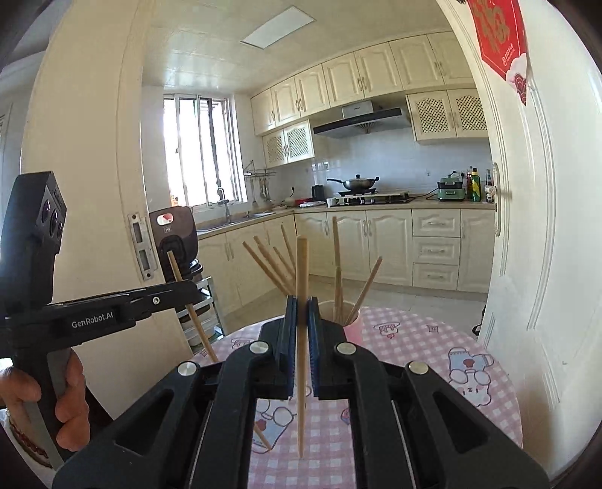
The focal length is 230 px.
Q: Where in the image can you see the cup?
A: (352, 324)
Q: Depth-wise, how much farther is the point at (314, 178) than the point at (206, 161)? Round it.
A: Roughly 0.5 m.
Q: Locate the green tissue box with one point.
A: No green tissue box in view, so I can't say.
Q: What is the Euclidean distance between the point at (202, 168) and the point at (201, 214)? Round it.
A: Roughly 0.5 m.
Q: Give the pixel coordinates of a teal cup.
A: I can't find the teal cup in this picture.
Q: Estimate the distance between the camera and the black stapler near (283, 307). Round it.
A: I can't spot any black stapler.
